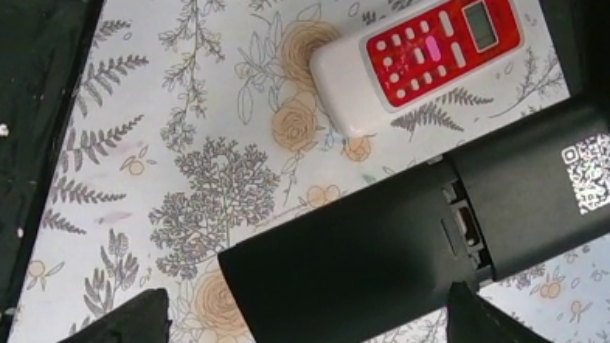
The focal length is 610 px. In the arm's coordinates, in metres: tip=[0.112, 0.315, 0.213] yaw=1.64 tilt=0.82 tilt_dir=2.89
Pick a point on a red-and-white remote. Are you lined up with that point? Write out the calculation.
Red-and-white remote: at (376, 73)
Spot straight below the gripper: (294, 290)
Offset right in the picture ≈ 0.097 m
Offset up in the picture ≈ 0.080 m
Picture right, in the arm's axes = (cos(yaw), sin(yaw)) = (cos(1.64), sin(1.64)) = (-0.069, 0.998)
Picture up, in the arm's axes = (-sin(yaw), cos(yaw)) = (-0.998, -0.069)
Move = offset right · picture right + offset up · picture up = 0.097 · (-0.069, 0.998) + 0.080 · (-0.998, -0.069) = (-0.087, 0.091) m
New position = tip + move = (0.112, 0.315) + (-0.087, 0.091) = (0.025, 0.406) m
Distance to move = √((-0.087)² + 0.091²) = 0.126 m
Lined up (within 0.02 m)? 0.126 ≥ 0.02, so no
